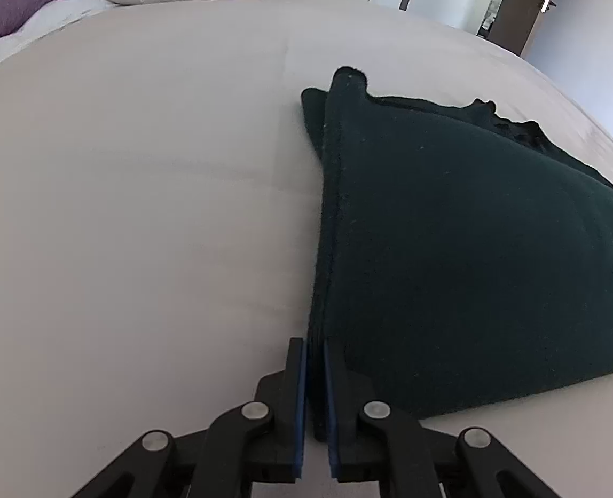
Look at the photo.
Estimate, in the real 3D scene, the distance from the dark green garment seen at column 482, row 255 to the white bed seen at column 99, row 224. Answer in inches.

8.6 inches

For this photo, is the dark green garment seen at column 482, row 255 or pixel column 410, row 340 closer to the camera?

Pixel column 410, row 340

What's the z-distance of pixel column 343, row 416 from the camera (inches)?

3.0 inches

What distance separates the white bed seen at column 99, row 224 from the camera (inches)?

6.5 inches

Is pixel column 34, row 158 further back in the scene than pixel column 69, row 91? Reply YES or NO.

NO

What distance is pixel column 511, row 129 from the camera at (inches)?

12.2 inches

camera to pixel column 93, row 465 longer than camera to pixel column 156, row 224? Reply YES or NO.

NO

